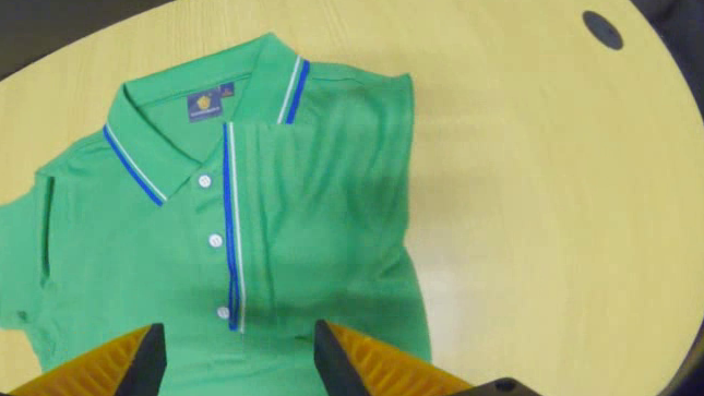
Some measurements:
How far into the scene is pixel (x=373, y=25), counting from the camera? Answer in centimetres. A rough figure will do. 26 centimetres
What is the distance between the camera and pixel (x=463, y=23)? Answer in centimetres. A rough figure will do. 26 centimetres
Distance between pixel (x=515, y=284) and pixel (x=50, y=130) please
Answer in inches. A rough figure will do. 17 inches
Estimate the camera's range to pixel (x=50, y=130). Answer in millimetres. 245 millimetres
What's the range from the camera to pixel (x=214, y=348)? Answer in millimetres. 200 millimetres
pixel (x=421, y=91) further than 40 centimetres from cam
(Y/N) N
